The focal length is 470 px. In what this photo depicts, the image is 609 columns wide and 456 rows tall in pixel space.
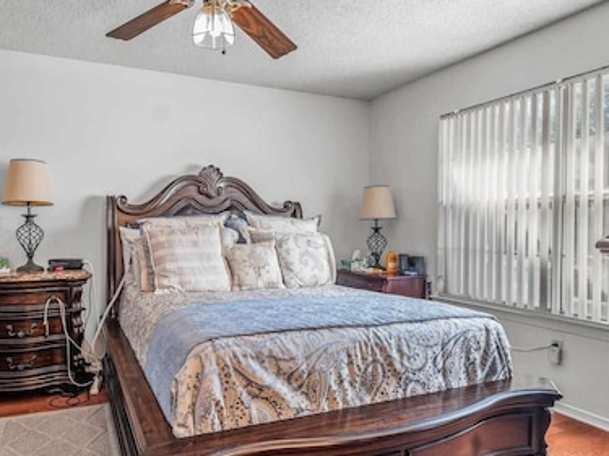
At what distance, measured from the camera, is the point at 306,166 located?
4.65m

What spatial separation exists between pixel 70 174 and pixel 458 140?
10.3 feet

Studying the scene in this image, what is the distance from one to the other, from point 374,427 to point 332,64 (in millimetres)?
2904

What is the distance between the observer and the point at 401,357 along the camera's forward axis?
6.83 ft

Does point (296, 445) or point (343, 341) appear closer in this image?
point (296, 445)

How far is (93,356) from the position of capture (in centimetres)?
343

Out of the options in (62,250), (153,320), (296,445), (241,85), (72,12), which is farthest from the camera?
(241,85)

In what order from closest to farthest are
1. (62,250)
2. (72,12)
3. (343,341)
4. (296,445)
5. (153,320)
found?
(296,445) < (343,341) < (153,320) < (72,12) < (62,250)

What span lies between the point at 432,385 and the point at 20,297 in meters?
2.60

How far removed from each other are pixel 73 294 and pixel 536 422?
9.28 feet

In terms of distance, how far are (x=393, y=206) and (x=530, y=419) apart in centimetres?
250

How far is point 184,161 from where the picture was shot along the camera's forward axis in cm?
403

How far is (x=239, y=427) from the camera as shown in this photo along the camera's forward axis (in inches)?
67.2

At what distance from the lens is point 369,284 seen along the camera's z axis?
3.96 meters

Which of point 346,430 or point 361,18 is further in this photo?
point 361,18

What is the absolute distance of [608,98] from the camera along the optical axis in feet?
9.55

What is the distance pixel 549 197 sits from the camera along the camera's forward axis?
3.24 metres

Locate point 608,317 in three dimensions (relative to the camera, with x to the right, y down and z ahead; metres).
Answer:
(1.75, 0.52, 2.92)

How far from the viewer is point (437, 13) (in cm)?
298

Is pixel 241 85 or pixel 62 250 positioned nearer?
pixel 62 250

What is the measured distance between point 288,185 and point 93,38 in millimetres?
2134

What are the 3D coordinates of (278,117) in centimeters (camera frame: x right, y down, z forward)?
(-27, -107, 450)

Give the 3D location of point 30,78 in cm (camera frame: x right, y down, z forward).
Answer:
(-214, -116, 343)
